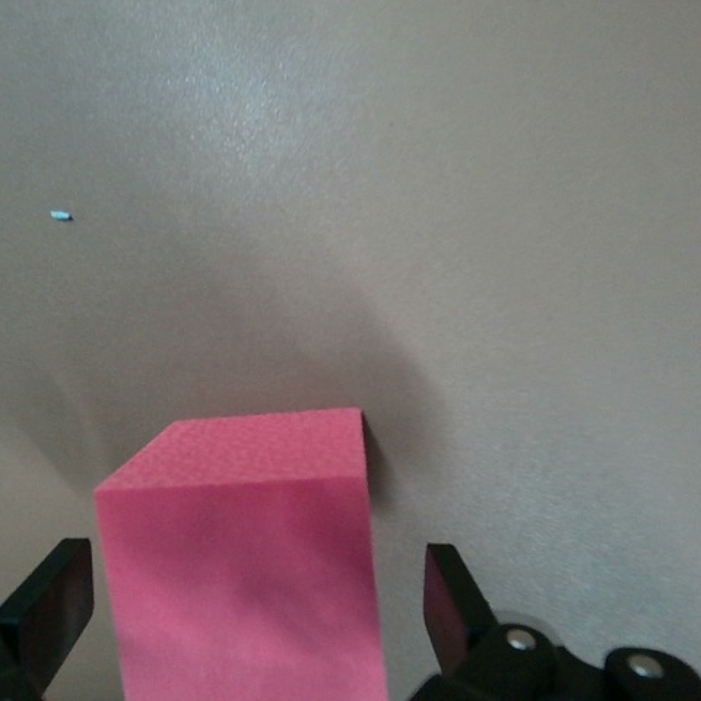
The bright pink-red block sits 5 cm from the gripper's fingertips.
